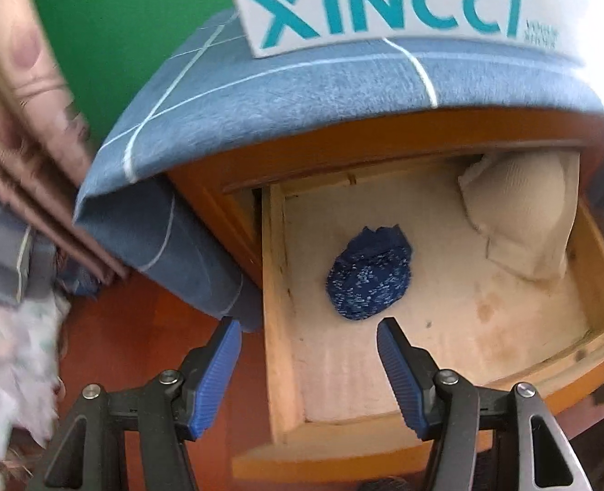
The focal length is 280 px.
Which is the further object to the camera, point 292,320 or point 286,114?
point 292,320

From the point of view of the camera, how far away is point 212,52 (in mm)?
164

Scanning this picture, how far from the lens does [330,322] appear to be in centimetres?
27.6

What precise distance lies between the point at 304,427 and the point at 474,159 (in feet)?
1.302

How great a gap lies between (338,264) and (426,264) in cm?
9.9

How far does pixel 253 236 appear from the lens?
10.58 inches

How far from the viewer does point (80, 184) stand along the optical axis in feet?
1.128

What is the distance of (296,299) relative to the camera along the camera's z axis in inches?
11.64

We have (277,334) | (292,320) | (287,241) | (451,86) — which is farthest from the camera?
(287,241)

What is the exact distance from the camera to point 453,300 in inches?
10.12

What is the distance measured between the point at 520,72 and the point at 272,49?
0.129 m

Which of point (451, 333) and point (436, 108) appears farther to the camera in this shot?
point (451, 333)

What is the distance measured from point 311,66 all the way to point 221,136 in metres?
0.047

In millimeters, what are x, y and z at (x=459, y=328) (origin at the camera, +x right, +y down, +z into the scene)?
(157, 84, 241)

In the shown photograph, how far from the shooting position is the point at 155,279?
0.198 metres

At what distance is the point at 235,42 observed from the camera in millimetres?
167

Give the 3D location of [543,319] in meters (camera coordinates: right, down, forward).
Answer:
(0.264, 0.082, 0.215)

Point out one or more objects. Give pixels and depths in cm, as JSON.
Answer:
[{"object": "blue checked cloth", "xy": [313, 81], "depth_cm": 9.4}]
